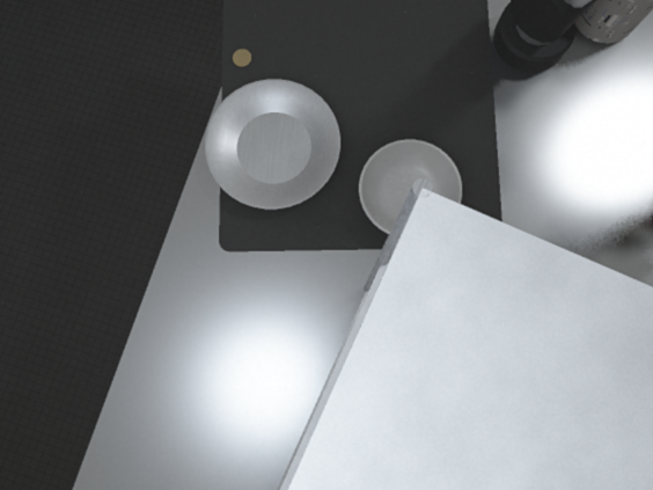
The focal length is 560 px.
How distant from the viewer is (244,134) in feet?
2.291

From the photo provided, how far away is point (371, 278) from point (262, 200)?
0.635ft

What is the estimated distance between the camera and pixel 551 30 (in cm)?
61.6

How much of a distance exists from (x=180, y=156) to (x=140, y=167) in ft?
0.315

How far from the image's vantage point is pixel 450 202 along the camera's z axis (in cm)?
23.7

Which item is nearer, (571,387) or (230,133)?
(571,387)

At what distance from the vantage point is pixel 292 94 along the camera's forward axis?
69.4cm

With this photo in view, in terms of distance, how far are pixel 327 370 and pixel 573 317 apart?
450mm

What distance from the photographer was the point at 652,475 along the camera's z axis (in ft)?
0.711

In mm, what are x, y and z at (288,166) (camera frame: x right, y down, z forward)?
(-46, -96, 690)

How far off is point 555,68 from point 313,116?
309 millimetres

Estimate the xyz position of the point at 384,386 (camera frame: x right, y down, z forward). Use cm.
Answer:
(2.3, 5.6, 22.4)

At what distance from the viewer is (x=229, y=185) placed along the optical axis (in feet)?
2.208

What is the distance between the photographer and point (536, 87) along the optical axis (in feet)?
2.318

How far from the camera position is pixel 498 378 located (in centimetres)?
22.4

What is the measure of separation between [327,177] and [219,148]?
0.450 feet

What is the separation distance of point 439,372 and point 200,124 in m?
1.223

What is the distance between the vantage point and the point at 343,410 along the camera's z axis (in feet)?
0.731

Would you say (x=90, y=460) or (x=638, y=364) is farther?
(x=90, y=460)

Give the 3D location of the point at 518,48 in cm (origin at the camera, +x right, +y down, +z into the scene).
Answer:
(22.9, -23.5, 67.9)
